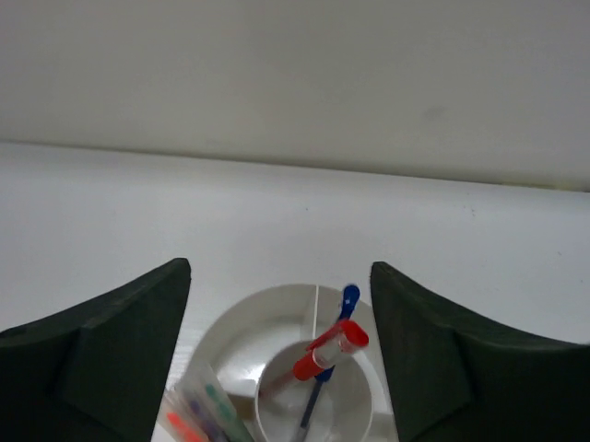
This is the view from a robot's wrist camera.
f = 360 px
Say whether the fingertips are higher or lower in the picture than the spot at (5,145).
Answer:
lower
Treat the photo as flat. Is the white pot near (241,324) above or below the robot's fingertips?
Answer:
below
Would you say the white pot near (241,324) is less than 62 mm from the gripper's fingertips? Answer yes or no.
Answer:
no
